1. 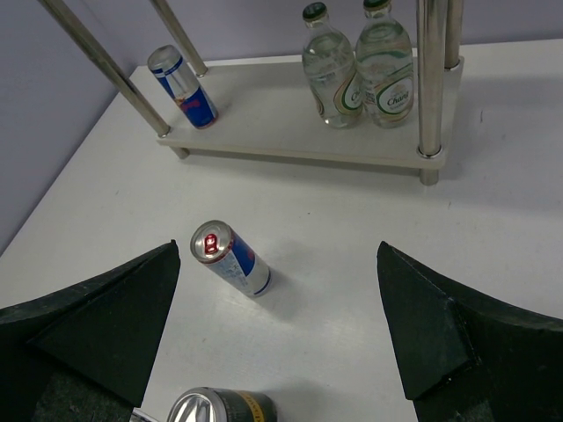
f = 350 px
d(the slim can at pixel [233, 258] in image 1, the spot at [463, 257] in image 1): 27 centimeters
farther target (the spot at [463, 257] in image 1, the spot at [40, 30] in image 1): The spot at [40, 30] in image 1
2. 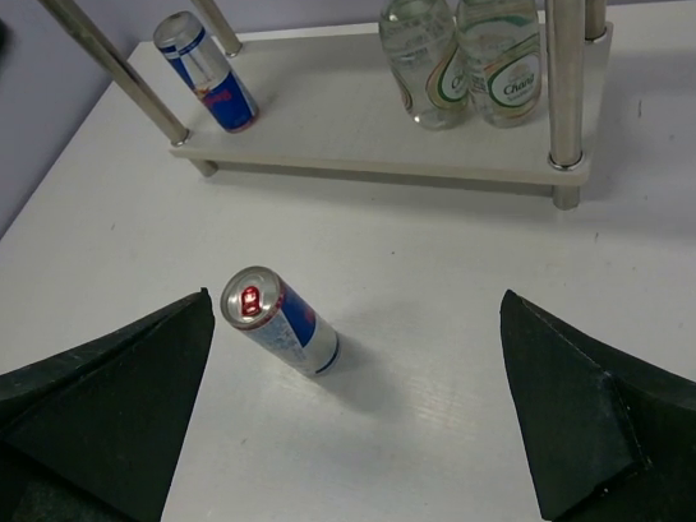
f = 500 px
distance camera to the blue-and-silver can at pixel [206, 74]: 53 centimeters
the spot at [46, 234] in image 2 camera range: 76 centimeters
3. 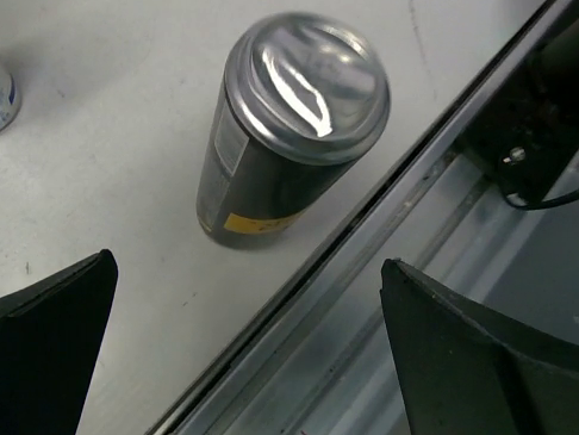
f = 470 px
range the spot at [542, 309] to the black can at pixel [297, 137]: 25 centimeters
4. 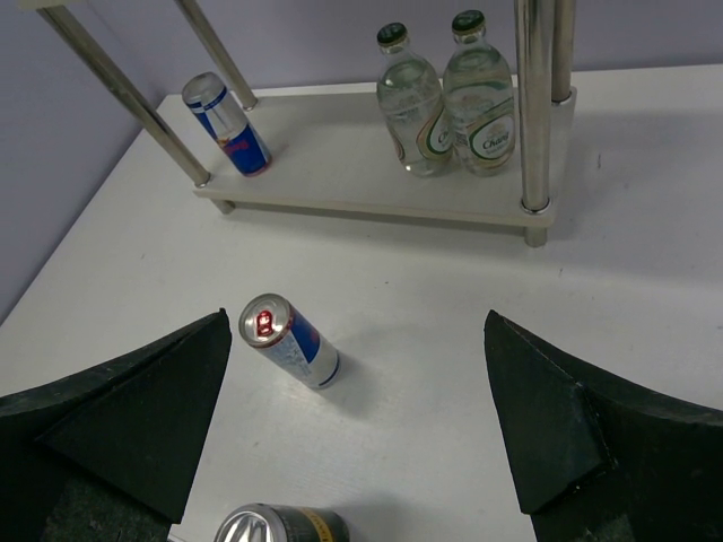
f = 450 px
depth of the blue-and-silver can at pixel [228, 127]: 54 centimeters
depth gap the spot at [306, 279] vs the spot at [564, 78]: 9 centimeters
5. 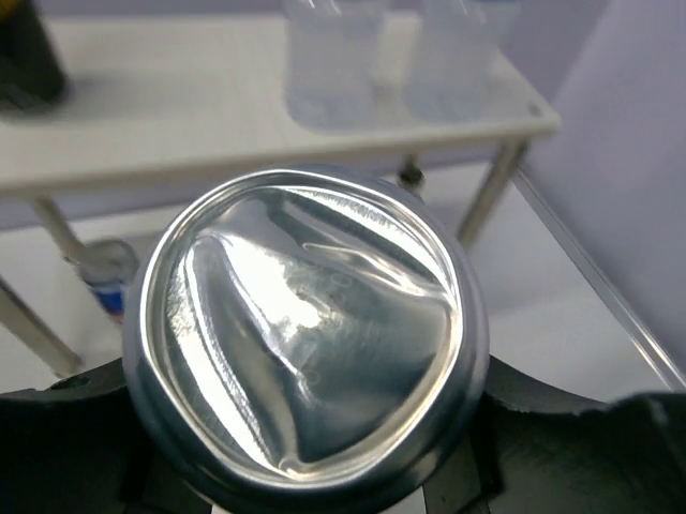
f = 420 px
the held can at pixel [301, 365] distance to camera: 7 centimeters
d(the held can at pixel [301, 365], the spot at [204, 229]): 4 centimeters
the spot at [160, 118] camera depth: 28 centimeters
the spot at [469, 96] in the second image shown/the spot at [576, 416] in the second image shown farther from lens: The spot at [469, 96] in the second image shown
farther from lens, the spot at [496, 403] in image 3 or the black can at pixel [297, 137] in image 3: The black can at pixel [297, 137] in image 3
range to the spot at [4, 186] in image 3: 26 centimeters
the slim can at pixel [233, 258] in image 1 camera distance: 39 centimeters
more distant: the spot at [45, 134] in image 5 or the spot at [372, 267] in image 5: The spot at [45, 134] in image 5
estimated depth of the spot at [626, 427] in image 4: 6 centimeters
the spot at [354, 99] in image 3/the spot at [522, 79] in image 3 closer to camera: The spot at [354, 99] in image 3
